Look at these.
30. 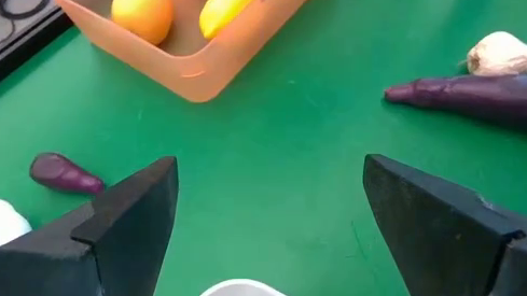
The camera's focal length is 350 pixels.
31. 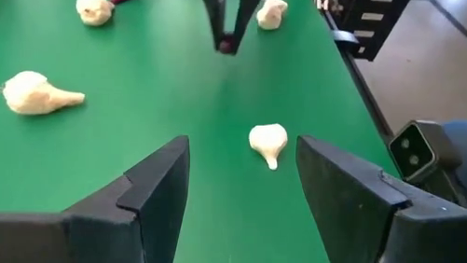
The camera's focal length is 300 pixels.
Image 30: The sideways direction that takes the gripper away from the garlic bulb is left.
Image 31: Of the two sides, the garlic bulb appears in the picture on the left.
